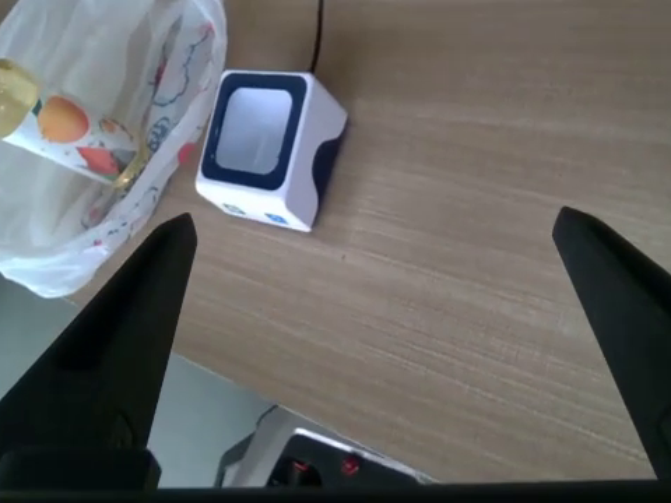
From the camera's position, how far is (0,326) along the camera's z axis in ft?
5.584

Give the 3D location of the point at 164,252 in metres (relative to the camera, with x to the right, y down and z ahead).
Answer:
(-0.038, 0.000, 0.101)

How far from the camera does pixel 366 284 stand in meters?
0.359

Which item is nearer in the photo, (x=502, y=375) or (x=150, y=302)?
(x=150, y=302)

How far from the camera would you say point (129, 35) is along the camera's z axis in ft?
1.678

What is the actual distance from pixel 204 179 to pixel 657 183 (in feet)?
1.080

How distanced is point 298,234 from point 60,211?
0.978 feet

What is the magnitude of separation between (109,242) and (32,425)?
16.27 inches

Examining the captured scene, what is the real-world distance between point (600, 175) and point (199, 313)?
1.127 ft

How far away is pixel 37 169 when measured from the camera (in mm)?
486

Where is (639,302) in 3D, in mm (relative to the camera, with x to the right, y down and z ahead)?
(57, 10, 85)

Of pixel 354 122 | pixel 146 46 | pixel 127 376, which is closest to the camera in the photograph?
pixel 127 376

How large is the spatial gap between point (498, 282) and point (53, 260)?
37.1 centimetres

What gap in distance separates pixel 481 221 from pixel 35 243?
455mm

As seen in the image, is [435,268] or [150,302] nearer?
[150,302]

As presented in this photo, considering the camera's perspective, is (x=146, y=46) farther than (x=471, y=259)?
Yes

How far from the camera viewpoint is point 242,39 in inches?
19.15

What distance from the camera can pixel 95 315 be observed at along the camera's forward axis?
82mm

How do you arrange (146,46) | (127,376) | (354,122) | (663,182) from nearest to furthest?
(127,376)
(663,182)
(354,122)
(146,46)

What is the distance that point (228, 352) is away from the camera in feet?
1.300

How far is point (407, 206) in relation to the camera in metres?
0.363

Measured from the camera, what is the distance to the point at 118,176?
487 mm

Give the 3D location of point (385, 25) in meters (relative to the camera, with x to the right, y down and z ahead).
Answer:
(0.046, -0.208, 0.418)
